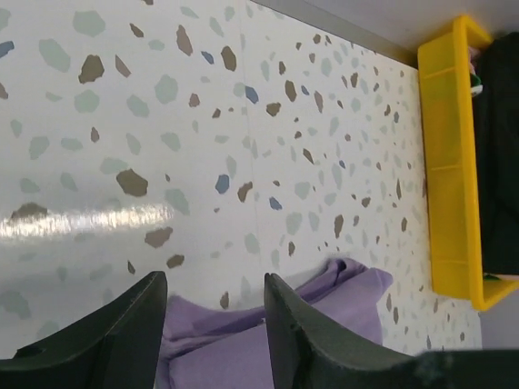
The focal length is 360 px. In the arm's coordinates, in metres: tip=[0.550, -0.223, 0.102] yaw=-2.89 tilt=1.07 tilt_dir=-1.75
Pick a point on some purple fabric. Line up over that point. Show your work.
Purple fabric: at (214, 377)
Where the gripper would land: (131, 269)
Gap right in the picture ≈ 0.049 m
Gap up in the picture ≈ -0.069 m
Picture right, in the arm's axes = (cos(yaw), sin(yaw)) = (cos(-2.89), sin(-2.89)) = (-0.969, -0.249)
Picture up, in the arm's axes = (-sin(yaw), cos(yaw)) = (0.249, -0.969)
Move = gap right × picture right + gap up × picture up = 0.049 × (-0.969, -0.249) + (-0.069) × (0.249, -0.969) = (-0.065, 0.055) m
Goal = tip + move = (0.550, -0.223) + (-0.065, 0.055) = (0.485, -0.168) m
Length of the move = √((-0.065)² + 0.055²) = 0.085 m
Lined up before the move (within 0.02 m)? 0.085 ≥ 0.02, so no
